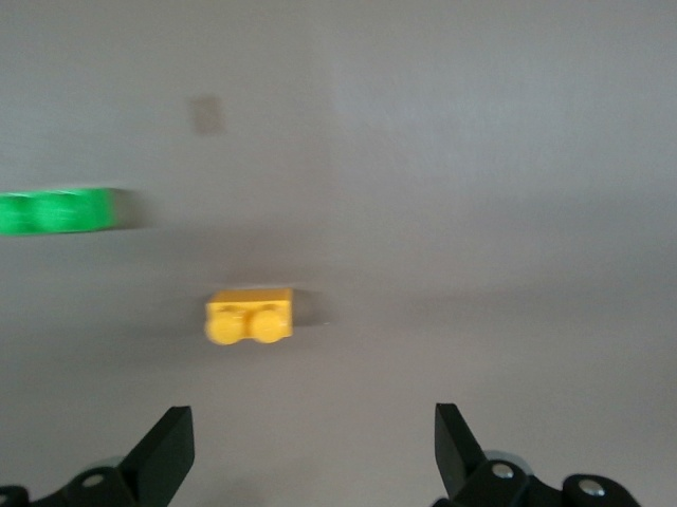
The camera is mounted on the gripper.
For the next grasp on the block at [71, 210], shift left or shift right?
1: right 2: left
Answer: 2
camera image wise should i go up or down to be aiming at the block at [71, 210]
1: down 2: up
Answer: 2
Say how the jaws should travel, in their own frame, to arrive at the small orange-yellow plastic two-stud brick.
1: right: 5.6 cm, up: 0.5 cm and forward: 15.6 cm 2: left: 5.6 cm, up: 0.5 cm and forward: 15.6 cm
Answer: 2
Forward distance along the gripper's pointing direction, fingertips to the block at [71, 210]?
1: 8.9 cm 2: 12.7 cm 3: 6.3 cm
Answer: 2
